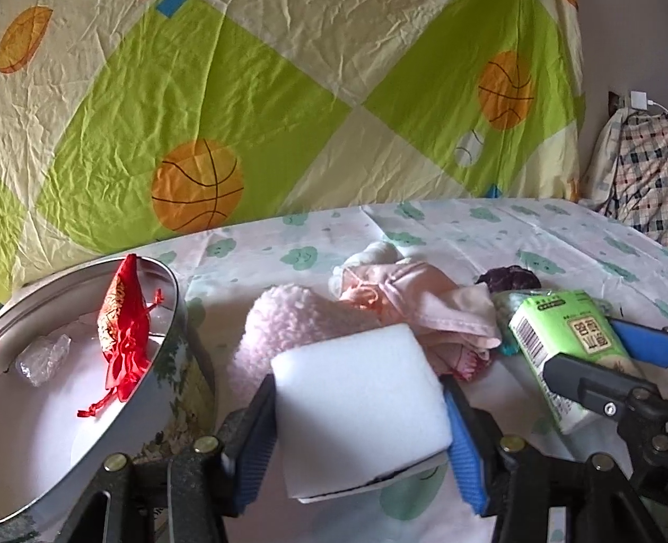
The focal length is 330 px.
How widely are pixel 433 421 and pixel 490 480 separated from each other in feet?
0.106

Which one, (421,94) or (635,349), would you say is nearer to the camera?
(635,349)

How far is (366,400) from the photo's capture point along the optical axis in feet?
0.321

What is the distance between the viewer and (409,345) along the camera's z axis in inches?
4.44

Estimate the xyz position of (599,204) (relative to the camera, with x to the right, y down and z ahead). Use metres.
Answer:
(0.600, -0.171, 0.548)

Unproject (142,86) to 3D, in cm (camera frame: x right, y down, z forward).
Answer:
(-27.1, -26.2, 34.1)

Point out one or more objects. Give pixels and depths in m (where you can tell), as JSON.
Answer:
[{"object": "charger", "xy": [639, 99]}, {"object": "basketball-patterned sheet", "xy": [262, 85], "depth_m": 0.388}]

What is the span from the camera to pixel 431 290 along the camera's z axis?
0.186 m

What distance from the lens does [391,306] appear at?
0.576 feet

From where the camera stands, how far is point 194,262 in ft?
1.296

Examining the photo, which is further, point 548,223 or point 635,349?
point 548,223

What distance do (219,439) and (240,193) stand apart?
439 millimetres

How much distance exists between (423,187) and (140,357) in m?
0.495

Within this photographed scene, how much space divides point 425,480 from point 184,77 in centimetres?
50.0

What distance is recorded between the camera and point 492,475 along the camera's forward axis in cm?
6.0

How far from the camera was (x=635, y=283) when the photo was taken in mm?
255

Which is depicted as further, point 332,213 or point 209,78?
point 332,213

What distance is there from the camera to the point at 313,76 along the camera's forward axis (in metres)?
0.399
